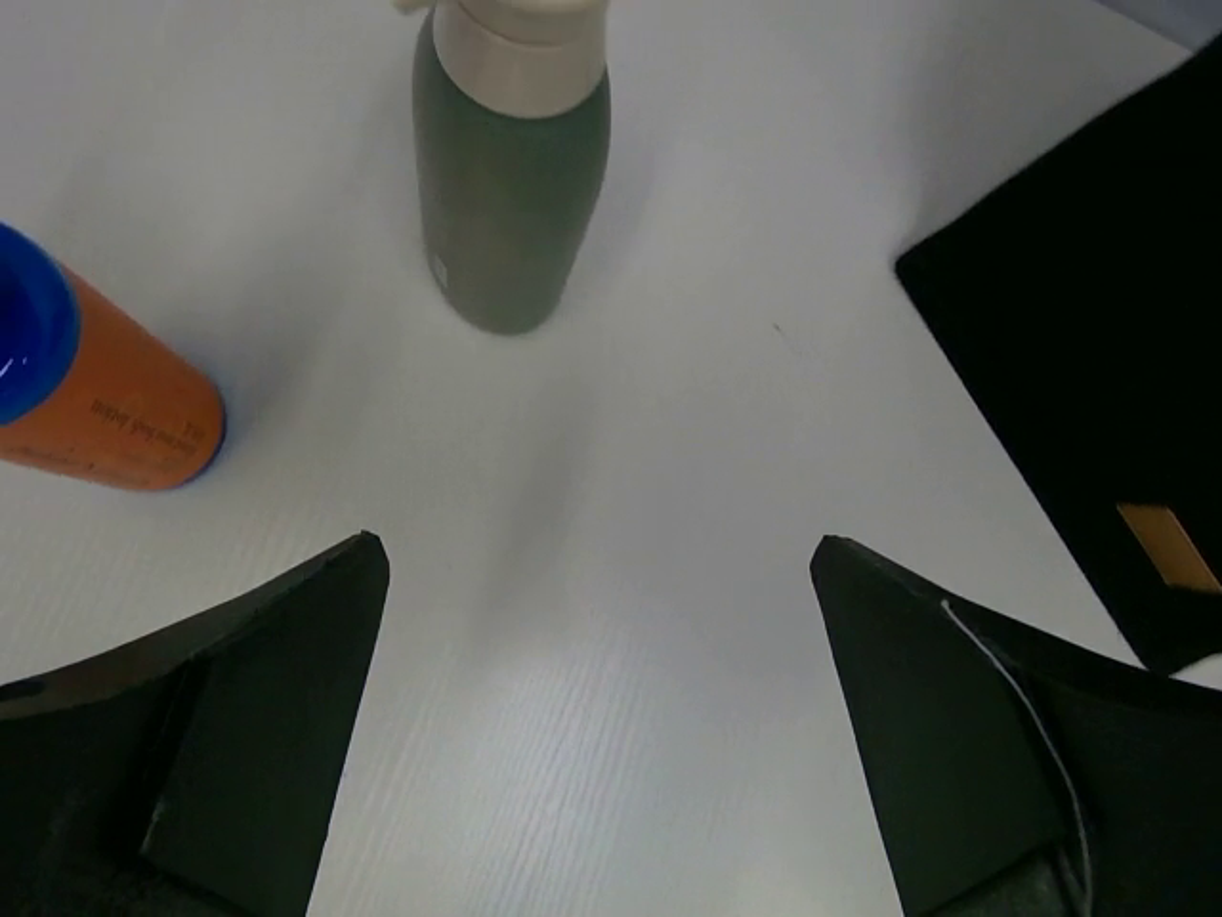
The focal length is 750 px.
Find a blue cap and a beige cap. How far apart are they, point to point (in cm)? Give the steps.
Blue cap: at (27, 329), depth ~ 17.3 cm
Beige cap: at (520, 69), depth ~ 18.6 cm
Difference across the image ~ 13.3 cm
Depth difference = 18.6 - 17.3 = 1.3 cm
Distance = sqrt(difference across the image**2 + depth difference**2) = sqrt(13.3**2 + 1.3**2) = 13.4 cm
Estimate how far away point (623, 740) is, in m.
0.32
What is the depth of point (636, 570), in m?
0.33
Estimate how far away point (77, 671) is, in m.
0.08
